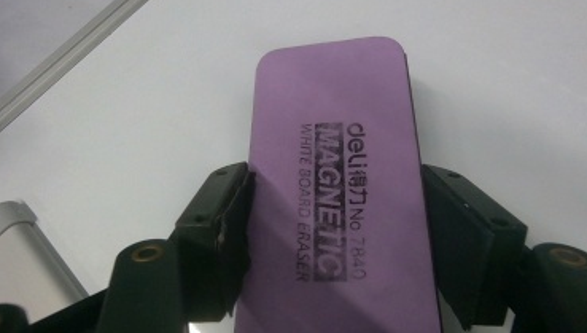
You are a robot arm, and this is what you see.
i need the depth for the purple foam at (344,222)
In cm, please. No need to be exact. Answer: 8 centimeters.
Which is closer to the camera if you compare the surface at (307,290) and the surface at (143,198)? Answer: The surface at (307,290).
which one closer to camera, the surface at (503,223) or the surface at (555,74)? Answer: The surface at (503,223).
Depth check: which is nearer the camera, the surface at (45,169) or the surface at (452,156)? Answer: The surface at (452,156).
Taking depth into account, what's the distance between the purple foam at (344,222) and the surface at (555,74)? In cm, please. No need to be exact. Answer: 11 centimeters.
what is distance of the surface at (215,262) to the camera
In cm, please. No need to be exact. Answer: 7 centimeters.
